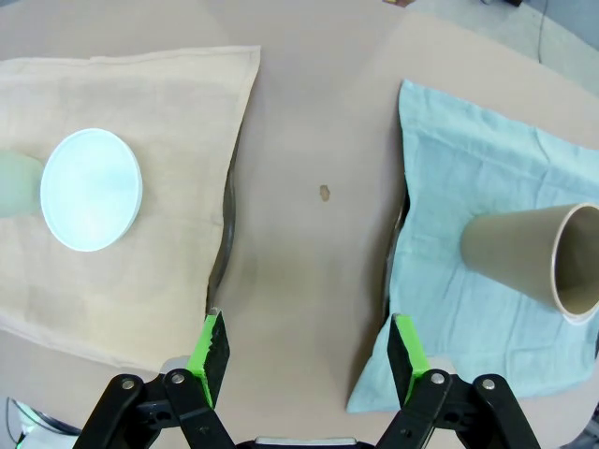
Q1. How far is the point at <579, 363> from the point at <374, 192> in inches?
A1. It comes to 16.5 inches.

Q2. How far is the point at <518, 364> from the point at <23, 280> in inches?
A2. It comes to 25.0 inches.

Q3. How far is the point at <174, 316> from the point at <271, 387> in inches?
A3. It comes to 5.2 inches.

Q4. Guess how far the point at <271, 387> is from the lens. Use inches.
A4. Somewhere near 13.7 inches.

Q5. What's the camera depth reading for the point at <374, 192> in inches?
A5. Approximately 13.5 inches.

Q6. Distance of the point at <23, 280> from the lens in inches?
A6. The camera is 12.5 inches from the point at <23, 280>.

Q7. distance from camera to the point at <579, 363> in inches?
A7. That's 14.1 inches.

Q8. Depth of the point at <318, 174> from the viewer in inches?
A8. Its depth is about 13.3 inches.

